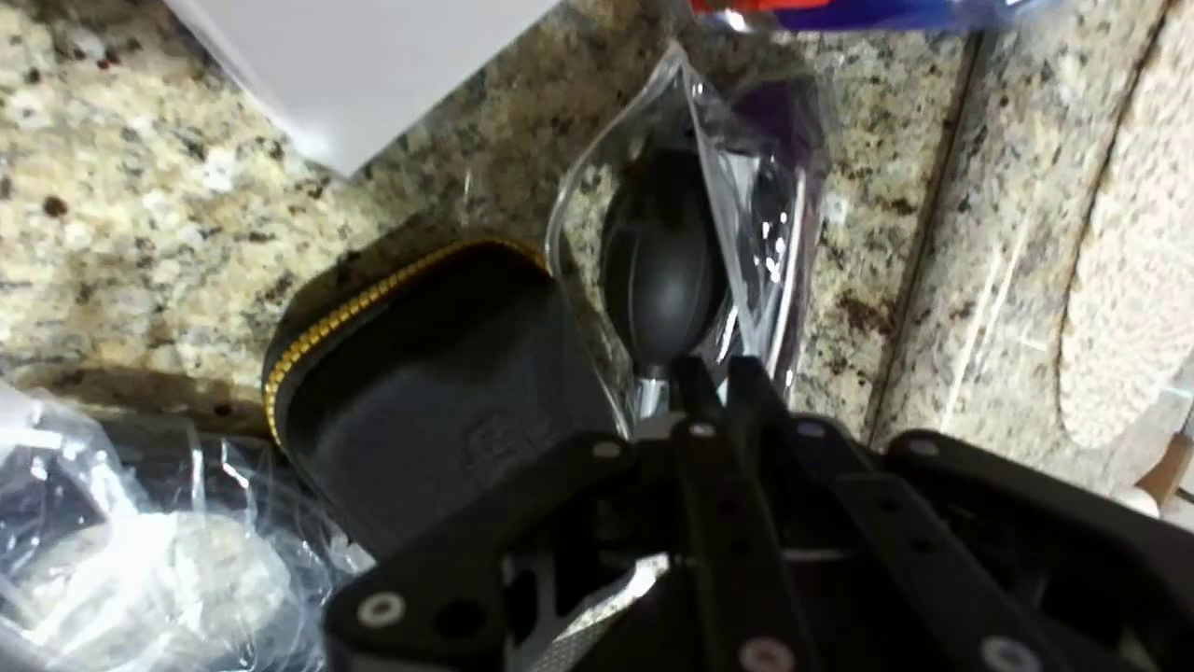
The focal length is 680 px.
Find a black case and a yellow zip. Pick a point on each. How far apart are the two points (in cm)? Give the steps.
Black case: pixel (433, 384), depth: about 20.8 cm
Yellow zip: pixel (321, 329), depth: about 19.8 cm
Gap across the image: about 3.4 cm
Depth gap = 20.8 - 19.8 = 1.0 cm
Straight-line distance = sqrt(gap across the image^2 + depth gap^2) = sqrt(3.4^2 + 1.0^2) = 3.5 cm
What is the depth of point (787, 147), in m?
0.249
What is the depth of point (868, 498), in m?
0.099
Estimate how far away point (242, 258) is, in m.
0.208
